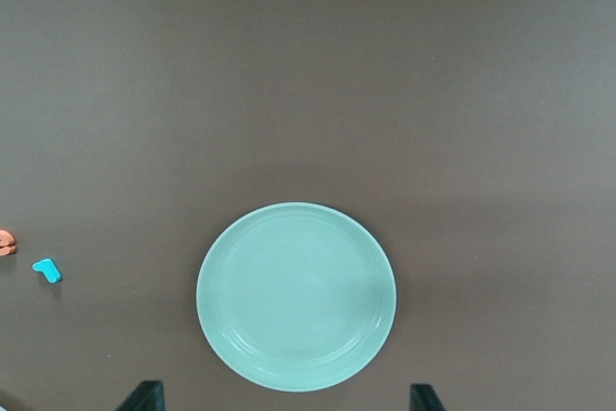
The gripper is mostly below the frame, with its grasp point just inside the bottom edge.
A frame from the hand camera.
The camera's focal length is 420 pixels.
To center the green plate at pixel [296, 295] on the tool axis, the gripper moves 0.009 m left and 0.030 m down.
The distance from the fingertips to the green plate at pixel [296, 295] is 0.275 m.
